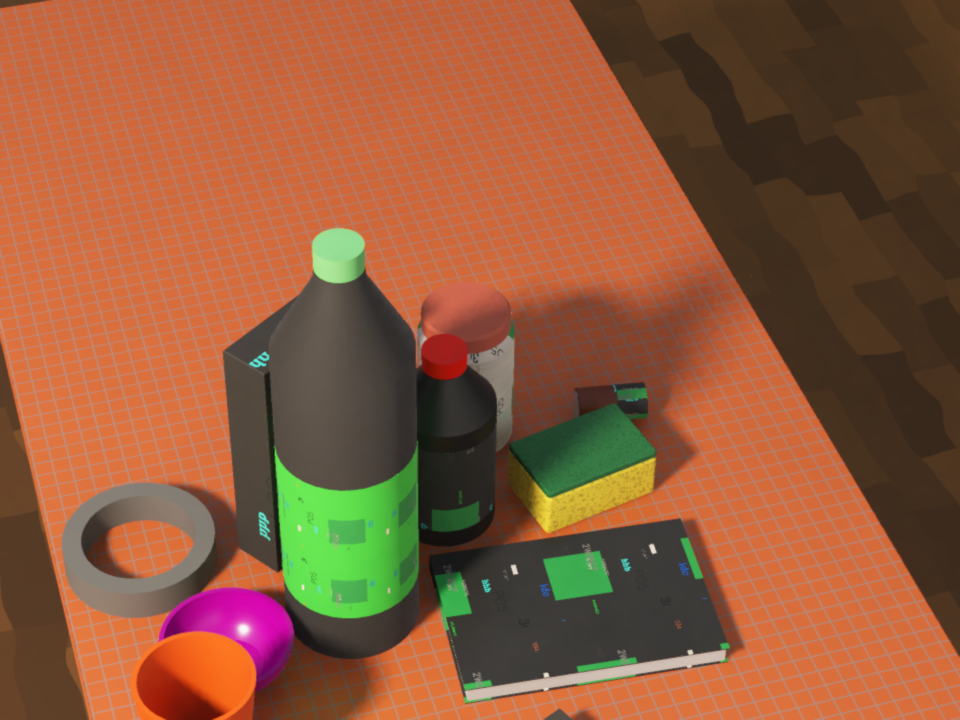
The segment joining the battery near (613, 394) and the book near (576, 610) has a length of 0.20 m.
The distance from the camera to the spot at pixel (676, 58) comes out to 3.29 m.
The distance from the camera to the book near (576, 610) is 1.55 m.
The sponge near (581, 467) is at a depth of 1.61 m.
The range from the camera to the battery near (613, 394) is 1.69 m.
